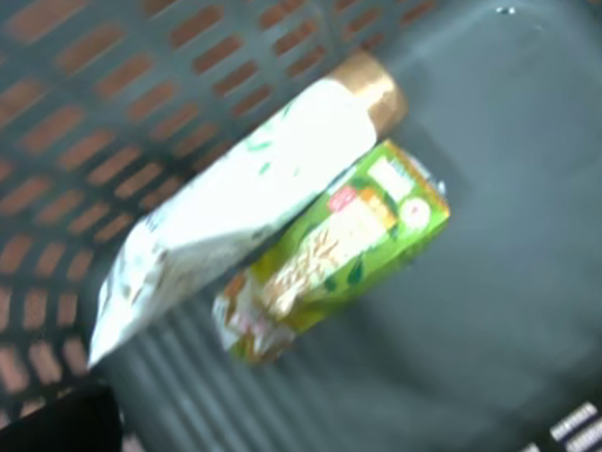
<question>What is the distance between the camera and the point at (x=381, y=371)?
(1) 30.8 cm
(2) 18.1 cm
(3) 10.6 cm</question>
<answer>(1)</answer>
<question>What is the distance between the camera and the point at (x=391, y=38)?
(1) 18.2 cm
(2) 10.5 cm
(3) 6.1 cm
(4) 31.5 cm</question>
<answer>(4)</answer>
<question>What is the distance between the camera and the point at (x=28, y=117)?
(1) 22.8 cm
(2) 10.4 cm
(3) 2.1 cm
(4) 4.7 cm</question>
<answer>(1)</answer>
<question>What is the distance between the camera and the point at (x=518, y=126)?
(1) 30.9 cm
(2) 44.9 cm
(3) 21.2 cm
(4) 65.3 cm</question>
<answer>(1)</answer>
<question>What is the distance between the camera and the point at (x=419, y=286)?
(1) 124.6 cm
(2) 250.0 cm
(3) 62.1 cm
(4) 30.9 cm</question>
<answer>(4)</answer>
